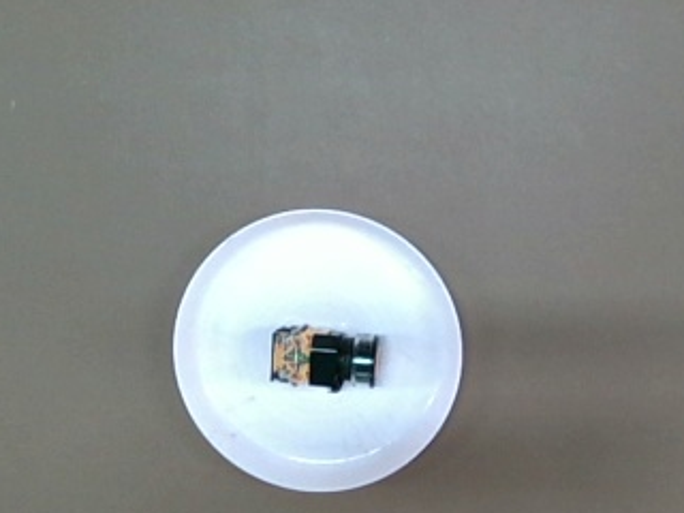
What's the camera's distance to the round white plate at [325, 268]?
53.2 centimeters
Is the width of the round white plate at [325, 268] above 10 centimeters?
Yes
